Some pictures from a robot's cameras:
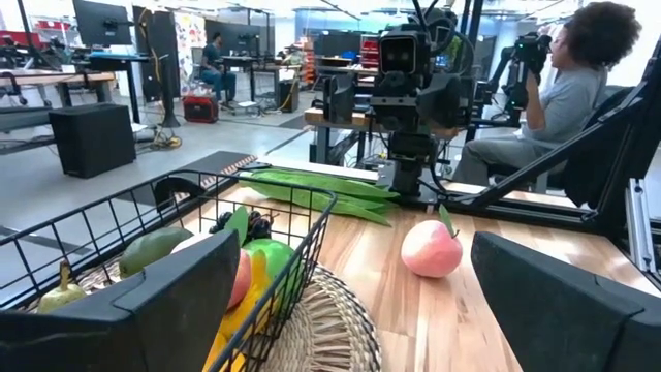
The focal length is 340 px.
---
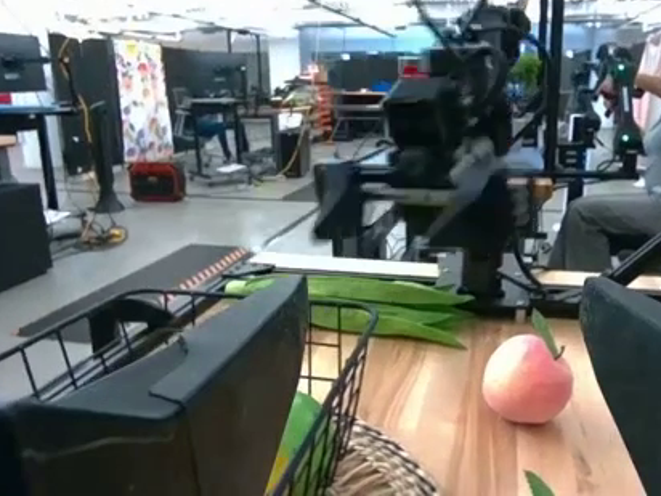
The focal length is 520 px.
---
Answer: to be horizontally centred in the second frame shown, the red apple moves left.
